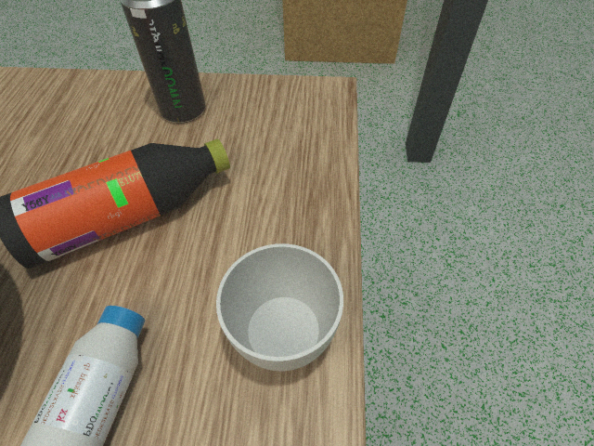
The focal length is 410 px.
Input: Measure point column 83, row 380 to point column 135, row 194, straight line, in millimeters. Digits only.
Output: 146
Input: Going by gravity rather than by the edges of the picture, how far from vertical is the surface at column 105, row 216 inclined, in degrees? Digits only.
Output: 20
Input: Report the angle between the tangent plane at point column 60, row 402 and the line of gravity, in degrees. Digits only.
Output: 85
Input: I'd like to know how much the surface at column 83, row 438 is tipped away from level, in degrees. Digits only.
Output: 51
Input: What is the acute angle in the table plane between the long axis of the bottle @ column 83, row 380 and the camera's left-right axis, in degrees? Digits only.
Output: 78
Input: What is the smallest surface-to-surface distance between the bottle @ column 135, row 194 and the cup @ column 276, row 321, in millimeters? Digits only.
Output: 102
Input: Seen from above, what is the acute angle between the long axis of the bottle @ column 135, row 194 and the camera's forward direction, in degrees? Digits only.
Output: 62
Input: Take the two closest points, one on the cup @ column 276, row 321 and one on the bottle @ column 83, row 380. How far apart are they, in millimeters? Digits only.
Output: 63
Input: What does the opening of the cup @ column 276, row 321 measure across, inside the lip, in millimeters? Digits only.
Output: 79
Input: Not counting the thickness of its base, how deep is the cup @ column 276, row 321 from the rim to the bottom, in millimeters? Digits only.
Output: 57
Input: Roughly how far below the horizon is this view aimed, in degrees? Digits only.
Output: 54
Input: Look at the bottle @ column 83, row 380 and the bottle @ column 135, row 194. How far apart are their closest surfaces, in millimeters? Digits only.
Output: 69
